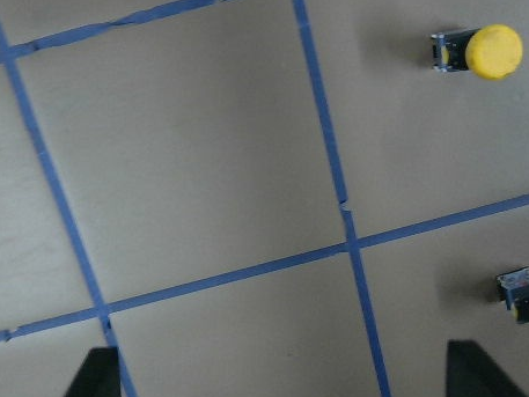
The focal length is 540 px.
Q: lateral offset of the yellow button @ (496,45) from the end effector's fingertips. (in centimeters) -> 16.3 cm to the right
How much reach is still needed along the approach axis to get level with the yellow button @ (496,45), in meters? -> 0.224 m
